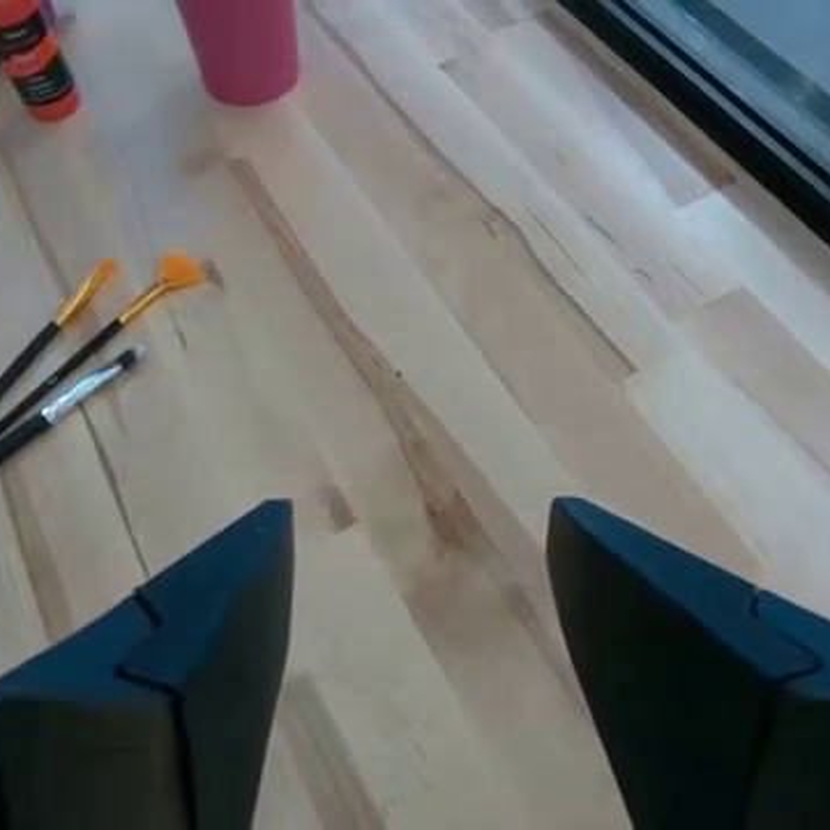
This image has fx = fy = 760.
Question: Panning which way, left or right, would carry the paintbrush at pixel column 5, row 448 out of view before it ever reaches the centre?
Answer: right

Question: From the viewpoint of someone looking out from the camera, is the pink cup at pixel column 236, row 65 on their left or right?
Answer: left

Question: Would rotating the camera to the left push the orange bottle at pixel column 40, row 68 further from the centre of view?
Answer: no

Question: Using only one horizontal arrow key, which one, left or right, walks a crosshair from the orange bottle at pixel column 40, row 68 onto the pink cup?
Answer: right

